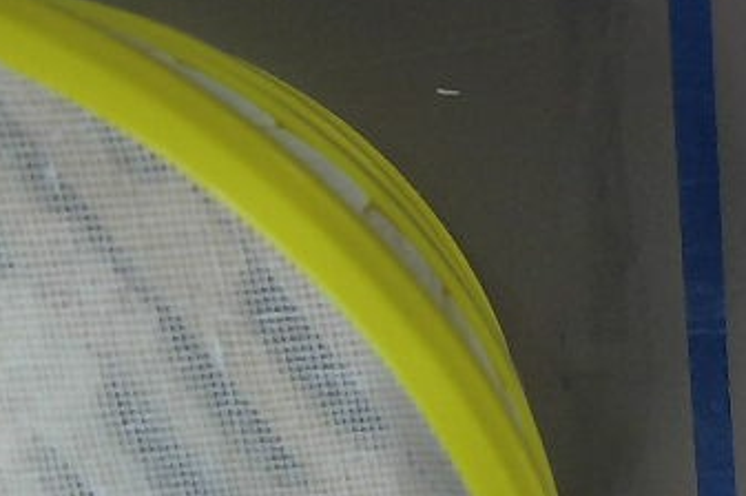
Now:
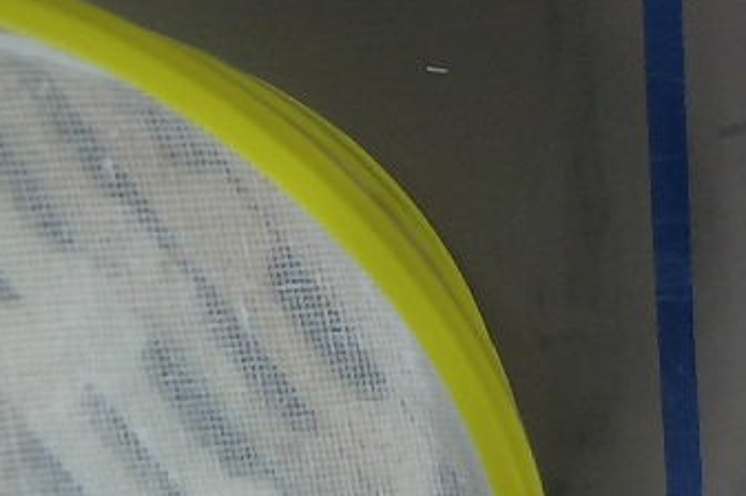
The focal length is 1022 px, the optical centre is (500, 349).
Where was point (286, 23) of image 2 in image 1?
[276, 29]
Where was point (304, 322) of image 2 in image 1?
[293, 362]
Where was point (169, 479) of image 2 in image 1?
out of view
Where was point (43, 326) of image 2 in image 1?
out of view
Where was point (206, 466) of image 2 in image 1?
out of view
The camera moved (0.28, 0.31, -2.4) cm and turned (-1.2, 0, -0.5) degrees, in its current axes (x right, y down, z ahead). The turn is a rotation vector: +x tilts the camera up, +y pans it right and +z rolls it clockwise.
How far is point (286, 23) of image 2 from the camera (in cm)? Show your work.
Match in image 1: (276, 29)
Lens distortion: small
With the camera's turn undone = (276, 29) rotated by (1.2, 0, 0.5) degrees = (277, 3)
Shift in y = 3 - 23 = -20 px
Pixels from centre = 3 - 349 = -346 px
Depth = (focal length × move down - pixels from centre × move ahead) / shift = (1022 × 0.31 - (-346) × (-2.4)) / (-20) = (316.82 - 830.4) / (-20) = -513.58 / (-20) = 25.7 cm
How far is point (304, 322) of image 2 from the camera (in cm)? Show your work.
Match in image 1: (293, 362)
Lens distortion: small
With the camera's turn undone = (293, 362) rotated by (1.2, 0, 0.5) degrees = (293, 339)
Shift in y = 339 - 322 = 17 px
Pixels from centre = 339 - 349 = -10 px
Depth = (focal length × move down - pixels from centre × move ahead) / shift = (1022 × 0.31 - (-10) × (-2.4)) / 17 = (316.82 - 24) / 17 = 292.82 / 17 = 17.2 cm
